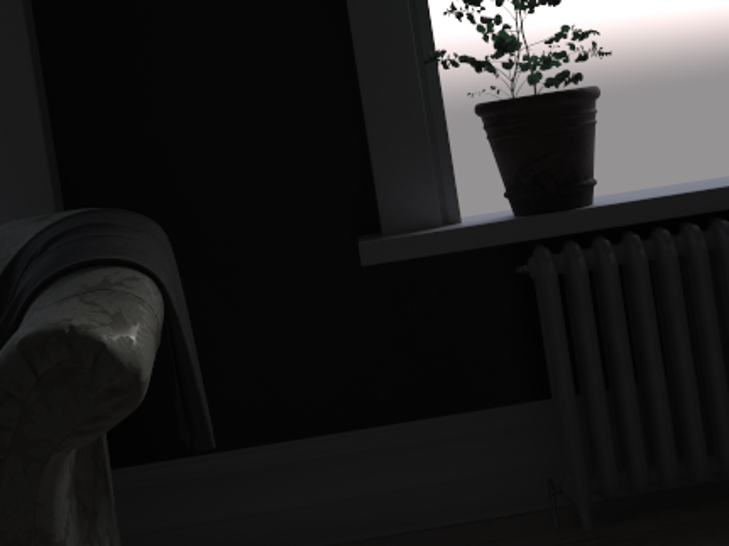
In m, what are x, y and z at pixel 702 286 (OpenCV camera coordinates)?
(0.96, 0.04, 4.22)

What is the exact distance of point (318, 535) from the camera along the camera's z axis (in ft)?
15.1

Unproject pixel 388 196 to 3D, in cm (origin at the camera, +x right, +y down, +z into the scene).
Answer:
(7, -23, 443)

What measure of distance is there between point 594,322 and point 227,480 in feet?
4.04

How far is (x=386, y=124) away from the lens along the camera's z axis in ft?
14.5

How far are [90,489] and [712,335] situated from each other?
6.14 feet

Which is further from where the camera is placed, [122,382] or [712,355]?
[712,355]

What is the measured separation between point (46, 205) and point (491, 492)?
159cm

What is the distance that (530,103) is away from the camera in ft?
13.8

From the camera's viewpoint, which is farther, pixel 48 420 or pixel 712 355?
pixel 712 355

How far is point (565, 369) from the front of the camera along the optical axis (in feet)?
13.9

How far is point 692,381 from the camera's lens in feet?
13.9

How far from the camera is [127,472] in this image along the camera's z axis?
182 inches

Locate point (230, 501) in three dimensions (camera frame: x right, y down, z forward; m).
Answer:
(-0.40, 0.69, 4.62)

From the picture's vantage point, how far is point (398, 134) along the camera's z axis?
4.41 meters

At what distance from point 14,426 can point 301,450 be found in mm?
1778

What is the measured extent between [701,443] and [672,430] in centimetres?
9

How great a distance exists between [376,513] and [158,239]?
1480mm

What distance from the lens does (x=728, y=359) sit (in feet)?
14.5

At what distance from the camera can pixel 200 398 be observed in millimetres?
3290
